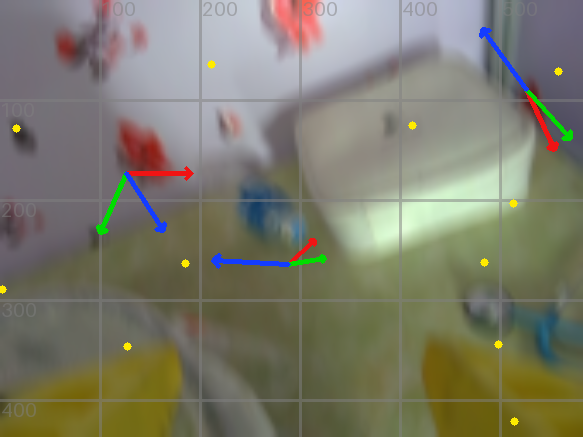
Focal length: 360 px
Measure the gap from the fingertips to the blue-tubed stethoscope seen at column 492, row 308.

about 335 mm

